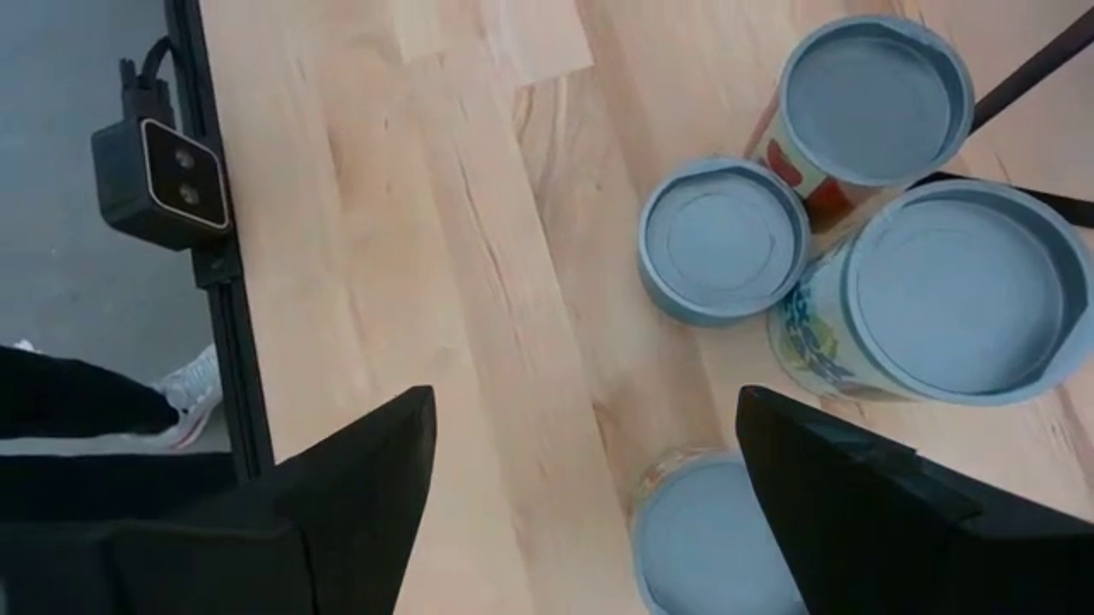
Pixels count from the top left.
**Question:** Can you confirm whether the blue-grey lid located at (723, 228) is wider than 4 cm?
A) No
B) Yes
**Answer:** B

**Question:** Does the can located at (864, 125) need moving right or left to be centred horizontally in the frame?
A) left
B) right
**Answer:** A

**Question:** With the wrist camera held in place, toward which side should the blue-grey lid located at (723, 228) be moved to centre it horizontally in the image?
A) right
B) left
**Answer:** B

